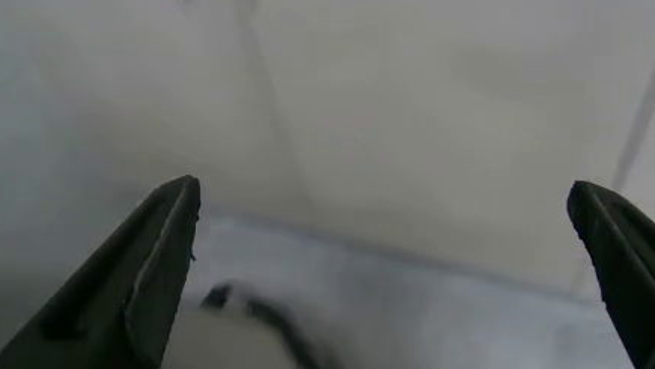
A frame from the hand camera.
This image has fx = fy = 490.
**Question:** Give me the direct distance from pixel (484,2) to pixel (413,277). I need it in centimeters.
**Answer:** The 3D distance between pixel (484,2) and pixel (413,277) comes to 58.8 cm.

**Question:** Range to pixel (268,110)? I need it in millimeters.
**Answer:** The camera is separated from pixel (268,110) by 562 mm.

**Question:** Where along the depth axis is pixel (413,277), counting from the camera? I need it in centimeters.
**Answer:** The camera sees pixel (413,277) at a depth of 87.0 cm.

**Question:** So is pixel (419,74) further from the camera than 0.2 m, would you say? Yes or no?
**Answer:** Yes

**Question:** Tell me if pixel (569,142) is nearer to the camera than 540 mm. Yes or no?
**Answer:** Yes

